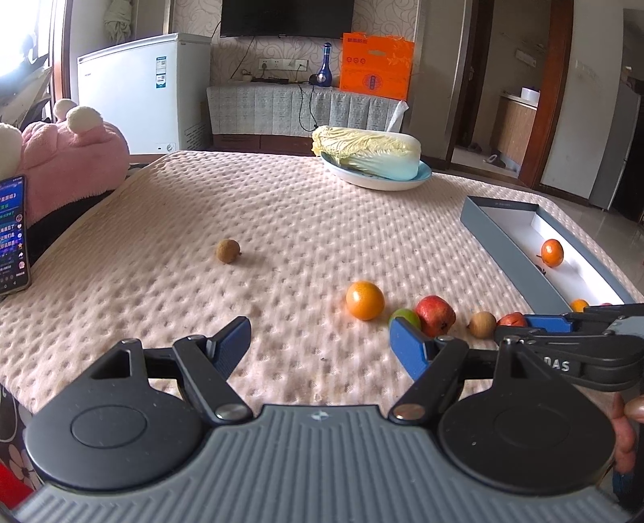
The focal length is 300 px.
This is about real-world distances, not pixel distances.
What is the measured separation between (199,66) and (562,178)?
3233 millimetres

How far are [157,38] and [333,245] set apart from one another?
1757 mm

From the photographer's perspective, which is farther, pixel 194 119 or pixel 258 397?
pixel 194 119

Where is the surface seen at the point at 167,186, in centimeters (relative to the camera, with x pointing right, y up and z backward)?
(-25.0, 10.7, -43.6)

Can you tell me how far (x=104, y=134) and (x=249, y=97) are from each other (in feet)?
4.992

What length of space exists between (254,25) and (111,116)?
1154mm

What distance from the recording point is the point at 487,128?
10.057 ft

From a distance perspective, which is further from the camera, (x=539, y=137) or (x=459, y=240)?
(x=539, y=137)

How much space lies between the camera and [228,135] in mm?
1799

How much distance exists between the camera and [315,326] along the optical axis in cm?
24.3

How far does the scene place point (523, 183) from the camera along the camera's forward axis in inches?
92.30

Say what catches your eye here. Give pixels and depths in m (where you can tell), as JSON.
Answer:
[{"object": "small brown fruit", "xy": [228, 250], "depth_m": 0.290}, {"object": "phone", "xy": [14, 233]}, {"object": "pink plush toy", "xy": [73, 165], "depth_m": 0.299}, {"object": "orange", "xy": [365, 300], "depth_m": 0.240}]

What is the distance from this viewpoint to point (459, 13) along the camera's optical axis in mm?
1489

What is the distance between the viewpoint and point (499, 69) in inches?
102.82

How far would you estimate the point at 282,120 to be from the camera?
5.636 feet

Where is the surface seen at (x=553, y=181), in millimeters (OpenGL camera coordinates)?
(2225, 679, -2173)

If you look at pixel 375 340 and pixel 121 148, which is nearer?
pixel 375 340

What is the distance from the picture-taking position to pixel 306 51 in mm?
1802
